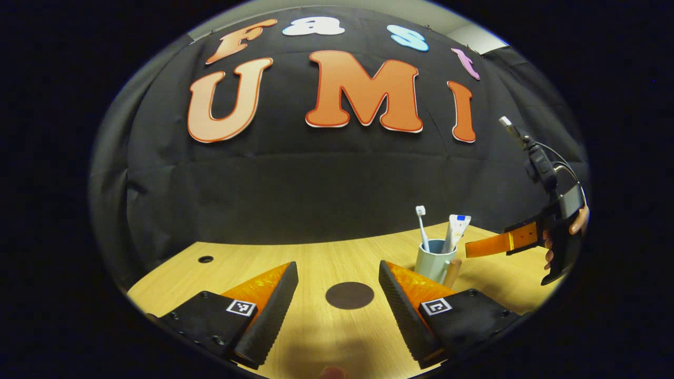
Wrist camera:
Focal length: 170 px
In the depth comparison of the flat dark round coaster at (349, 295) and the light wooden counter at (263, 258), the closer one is the flat dark round coaster.
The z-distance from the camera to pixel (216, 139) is 37.6 cm.
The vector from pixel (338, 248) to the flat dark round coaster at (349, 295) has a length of 23.4 cm.
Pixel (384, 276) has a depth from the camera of 11.6 cm.
